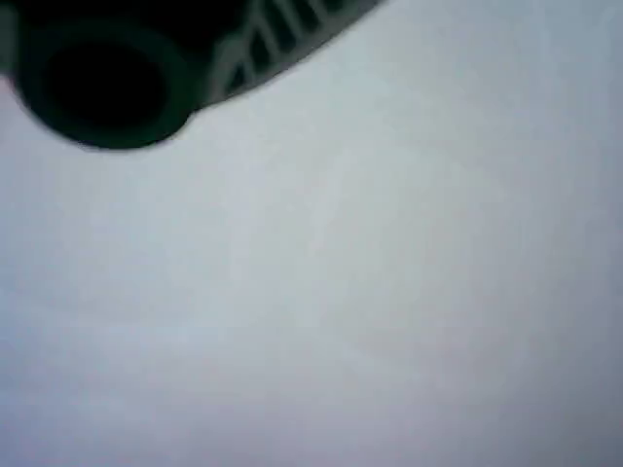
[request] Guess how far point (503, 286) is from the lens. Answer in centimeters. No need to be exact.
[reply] 23 cm
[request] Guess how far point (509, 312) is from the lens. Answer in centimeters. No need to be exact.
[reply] 24 cm
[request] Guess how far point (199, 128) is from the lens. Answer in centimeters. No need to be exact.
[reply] 21 cm
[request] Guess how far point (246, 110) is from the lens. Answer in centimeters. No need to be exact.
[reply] 21 cm
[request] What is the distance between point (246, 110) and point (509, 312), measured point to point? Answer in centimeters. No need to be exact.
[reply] 17 cm
